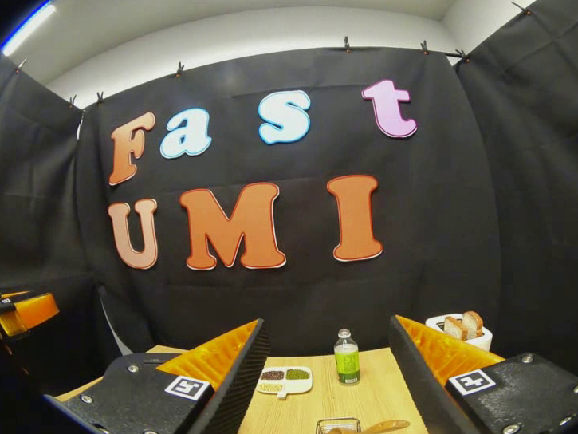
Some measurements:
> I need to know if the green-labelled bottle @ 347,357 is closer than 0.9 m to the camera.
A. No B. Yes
B
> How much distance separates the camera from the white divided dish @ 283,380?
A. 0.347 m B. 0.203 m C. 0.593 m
C
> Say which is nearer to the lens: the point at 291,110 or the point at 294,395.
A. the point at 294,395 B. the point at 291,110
A
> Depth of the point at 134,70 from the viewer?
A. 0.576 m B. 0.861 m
B
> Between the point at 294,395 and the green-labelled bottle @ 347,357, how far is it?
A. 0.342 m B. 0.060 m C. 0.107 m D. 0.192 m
D
